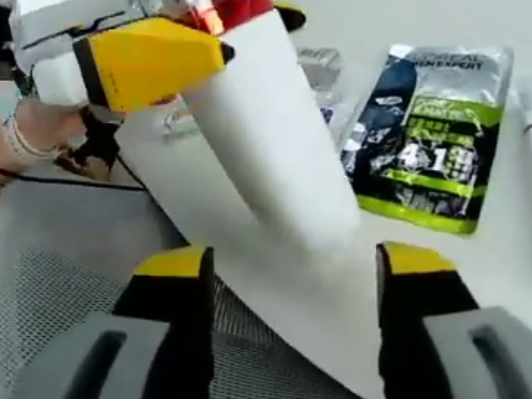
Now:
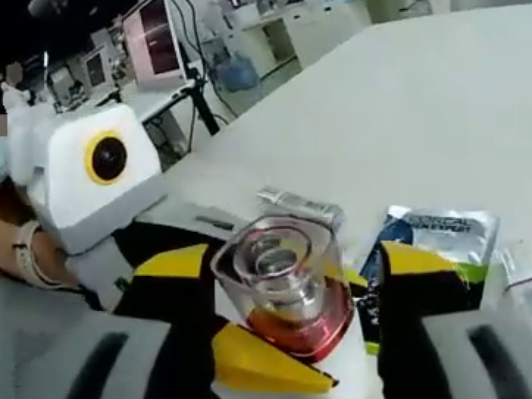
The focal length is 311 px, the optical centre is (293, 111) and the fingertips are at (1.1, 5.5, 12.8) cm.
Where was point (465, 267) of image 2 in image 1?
[476, 108]
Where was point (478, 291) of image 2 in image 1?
[492, 138]
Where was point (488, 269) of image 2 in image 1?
[503, 110]
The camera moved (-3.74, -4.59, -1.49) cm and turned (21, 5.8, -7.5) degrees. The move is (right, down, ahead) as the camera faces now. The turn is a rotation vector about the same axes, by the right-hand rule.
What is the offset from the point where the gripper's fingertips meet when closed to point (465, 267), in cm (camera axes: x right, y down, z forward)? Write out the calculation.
In image 1: (476, 108)
Lens distortion: too large to triangulate
Depth: about 20.3 cm
Right of the camera: about 14.1 cm
Down from the camera: about 12.9 cm
Offset = (right, down, depth) - fingertips = (14.1, 12.9, 20.3) - (1.1, 5.5, 12.8) = (13.0, 7.4, 7.5) cm
Between the fingers? no
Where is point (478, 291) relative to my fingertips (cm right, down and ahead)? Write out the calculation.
In image 1: (492, 138)
Lens distortion: too large to triangulate
Depth: about 17.8 cm
Right of the camera: about 14.3 cm
Down from the camera: about 14.0 cm
Offset = (right, down, depth) - fingertips = (14.3, 14.0, 17.8) - (1.1, 5.5, 12.8) = (13.2, 8.5, 5.0) cm
Between the fingers? no
